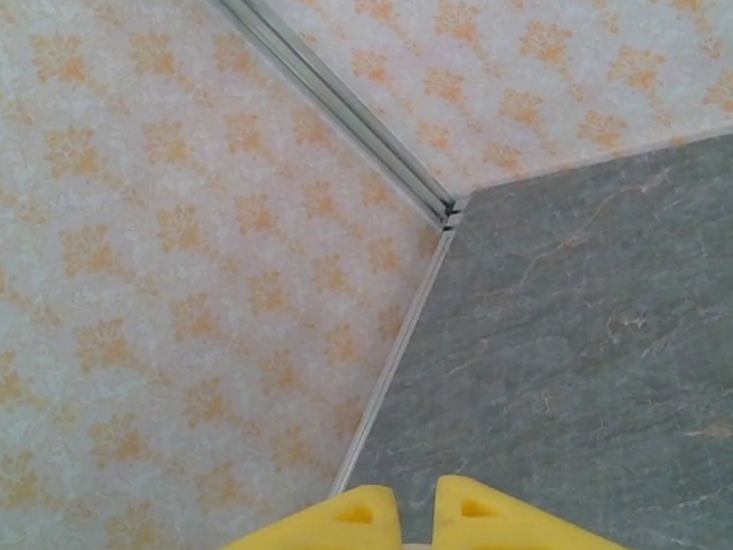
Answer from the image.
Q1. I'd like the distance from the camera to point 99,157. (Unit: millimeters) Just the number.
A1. 632

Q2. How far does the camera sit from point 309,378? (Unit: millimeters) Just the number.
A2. 763

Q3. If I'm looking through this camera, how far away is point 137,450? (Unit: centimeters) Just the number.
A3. 63.3

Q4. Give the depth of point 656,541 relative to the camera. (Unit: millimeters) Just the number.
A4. 407

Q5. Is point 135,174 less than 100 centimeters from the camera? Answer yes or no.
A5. yes

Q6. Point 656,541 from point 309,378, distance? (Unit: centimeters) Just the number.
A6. 45.4

